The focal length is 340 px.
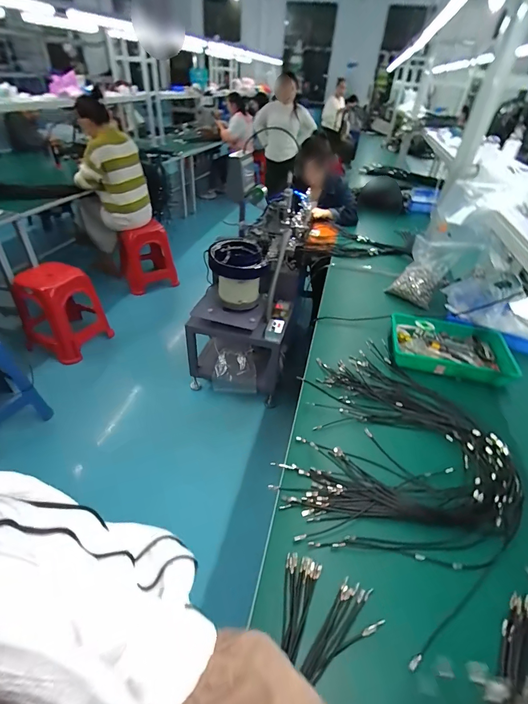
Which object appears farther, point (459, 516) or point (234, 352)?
point (234, 352)

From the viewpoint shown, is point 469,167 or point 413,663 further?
point 469,167

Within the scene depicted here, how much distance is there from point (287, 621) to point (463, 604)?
1.023ft

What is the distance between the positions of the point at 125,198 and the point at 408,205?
189.5 centimetres

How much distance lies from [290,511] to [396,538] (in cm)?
20.9

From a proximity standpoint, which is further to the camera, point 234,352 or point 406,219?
point 406,219

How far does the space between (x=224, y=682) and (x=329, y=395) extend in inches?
28.29

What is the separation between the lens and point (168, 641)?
327 millimetres

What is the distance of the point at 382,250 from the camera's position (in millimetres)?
1729

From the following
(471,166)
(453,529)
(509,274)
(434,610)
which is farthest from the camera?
(509,274)

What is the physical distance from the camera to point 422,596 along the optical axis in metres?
0.599

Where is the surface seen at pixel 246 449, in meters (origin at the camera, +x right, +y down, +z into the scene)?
(-0.096, 0.534, 1.861)

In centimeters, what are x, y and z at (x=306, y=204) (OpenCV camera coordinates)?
(22.7, -78.1, 180.2)

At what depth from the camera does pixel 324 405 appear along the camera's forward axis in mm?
931

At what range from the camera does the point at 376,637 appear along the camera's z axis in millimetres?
550

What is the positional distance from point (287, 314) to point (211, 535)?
1.168 metres

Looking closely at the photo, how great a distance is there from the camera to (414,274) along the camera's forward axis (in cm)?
137.2

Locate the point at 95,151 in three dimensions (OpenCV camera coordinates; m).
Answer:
(-1.095, -1.306, 2.212)

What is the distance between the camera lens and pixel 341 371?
102.8cm

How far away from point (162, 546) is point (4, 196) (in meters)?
2.655

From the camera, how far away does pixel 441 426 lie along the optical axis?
0.877 metres

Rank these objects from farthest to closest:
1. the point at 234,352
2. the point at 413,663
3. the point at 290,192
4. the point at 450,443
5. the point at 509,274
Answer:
the point at 234,352 → the point at 290,192 → the point at 509,274 → the point at 450,443 → the point at 413,663

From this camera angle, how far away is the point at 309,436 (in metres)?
0.858
